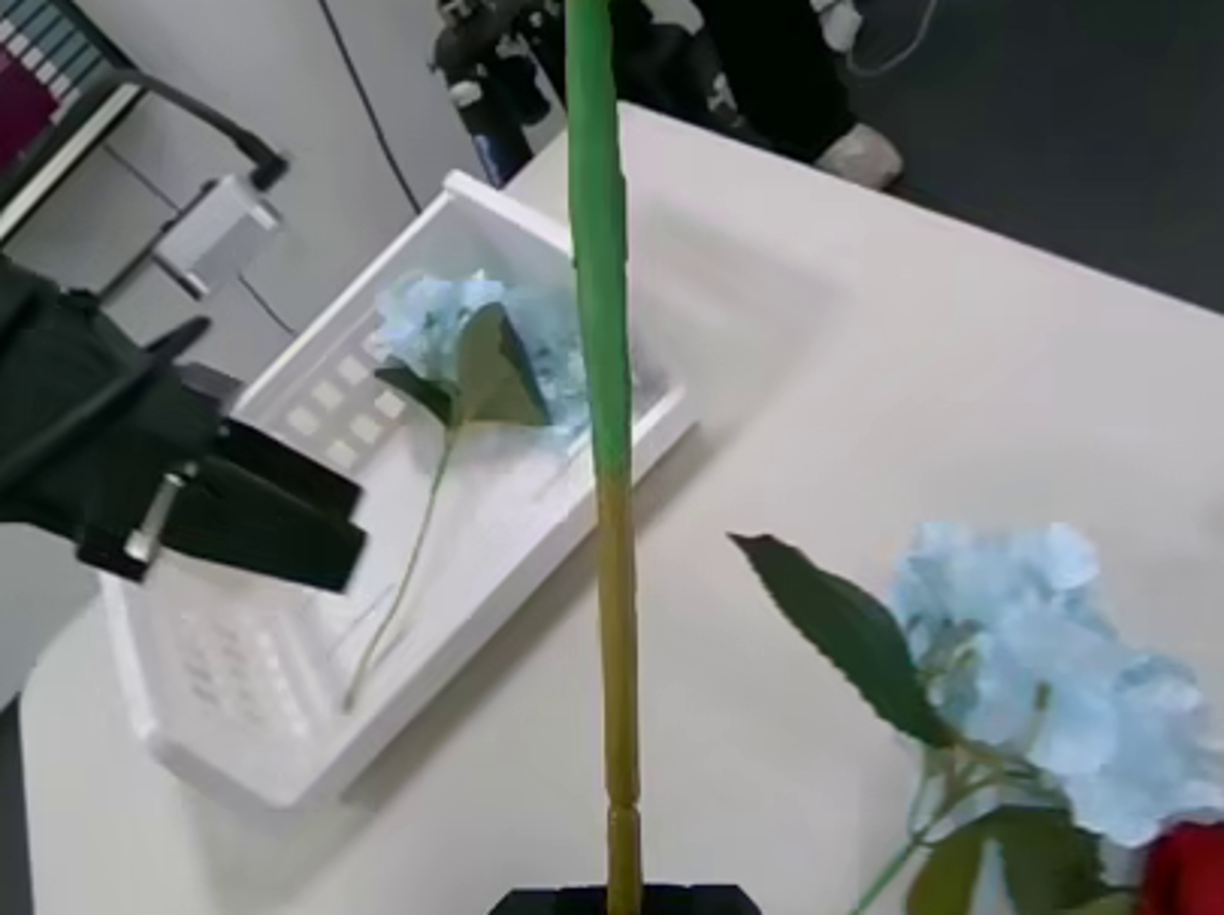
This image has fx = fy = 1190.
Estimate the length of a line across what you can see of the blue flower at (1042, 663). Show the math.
True size ≈ 14.1 cm
Edges: (933, 526), (1171, 823)
Apparent size = sqrt((1171 - 933)^2 + (823 - 526)^2) = 381 px
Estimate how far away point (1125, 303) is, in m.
0.59
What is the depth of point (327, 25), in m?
2.28
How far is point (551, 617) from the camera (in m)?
0.68
